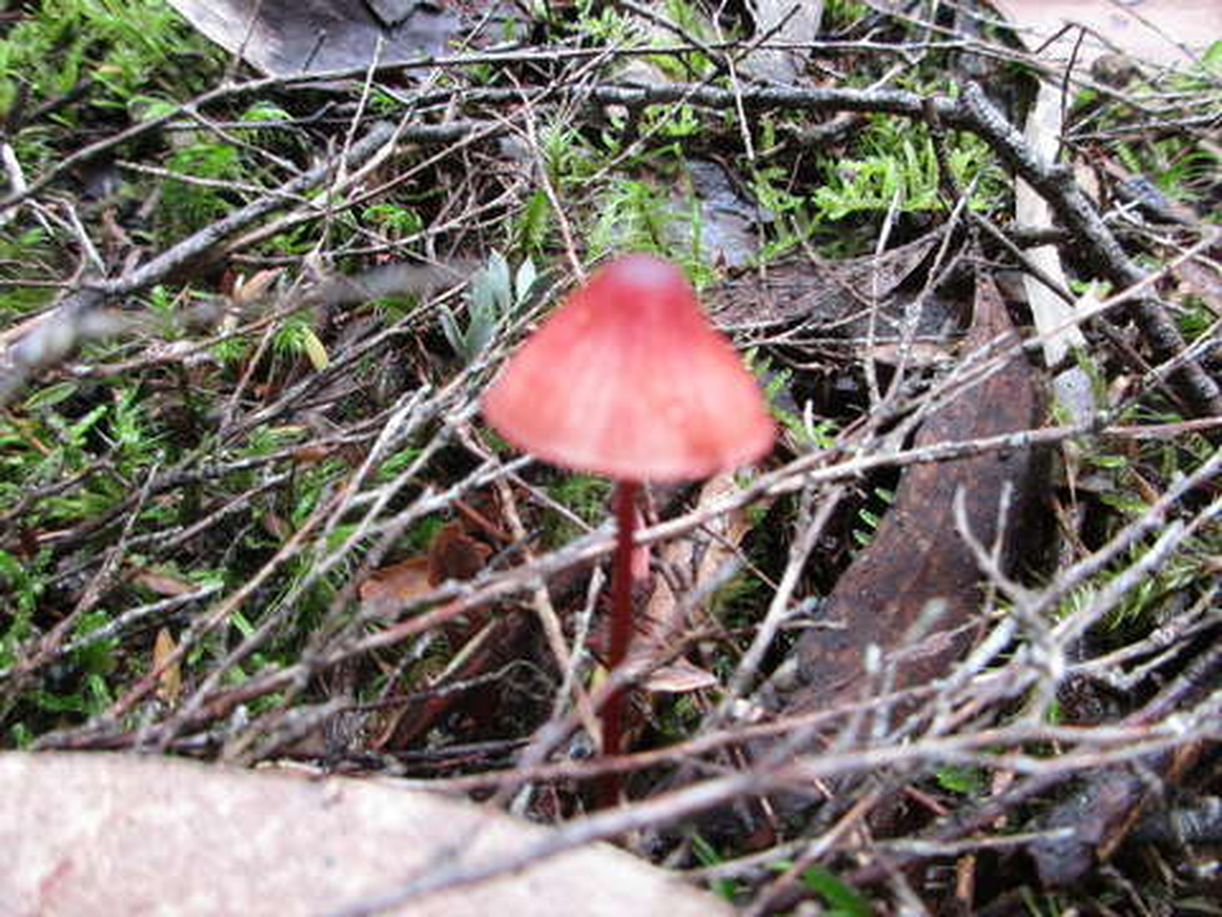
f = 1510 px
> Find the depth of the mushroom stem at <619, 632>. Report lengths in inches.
Looks like 4.7 inches.
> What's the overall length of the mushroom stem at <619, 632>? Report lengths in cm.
It's 2.5 centimeters long.
